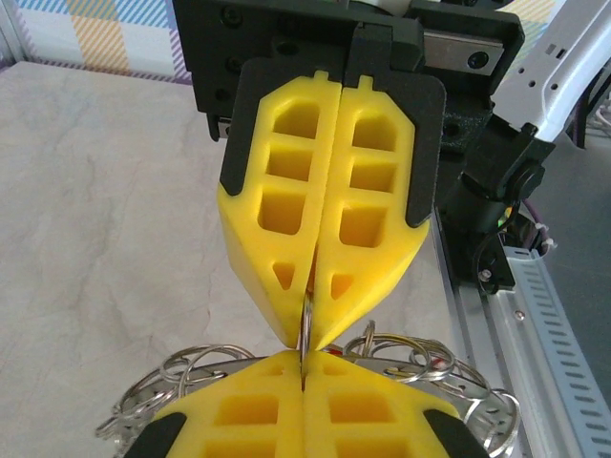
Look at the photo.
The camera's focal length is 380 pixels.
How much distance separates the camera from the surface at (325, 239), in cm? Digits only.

8.5

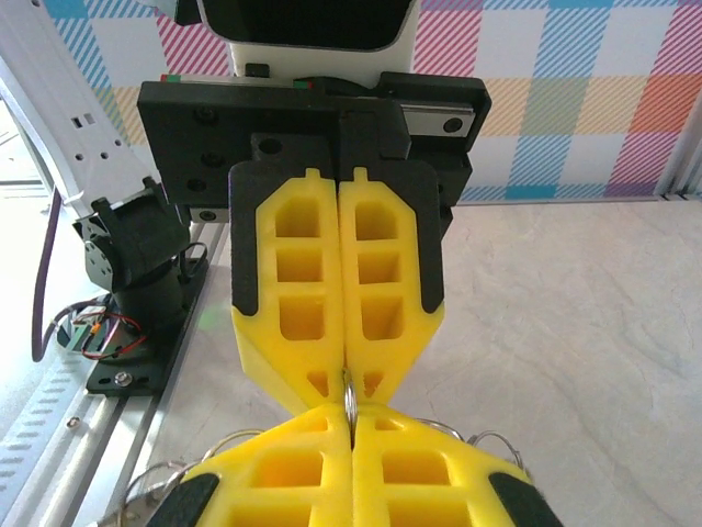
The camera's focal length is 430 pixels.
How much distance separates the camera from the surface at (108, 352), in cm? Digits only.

41.0

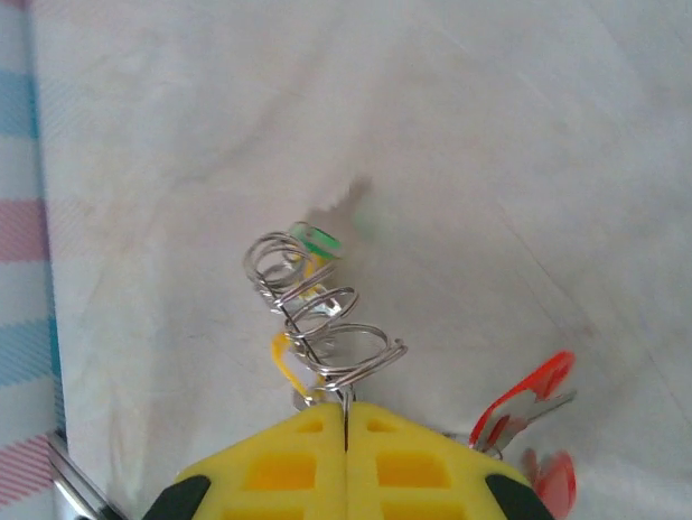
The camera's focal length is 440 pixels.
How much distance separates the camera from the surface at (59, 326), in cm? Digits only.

56.5

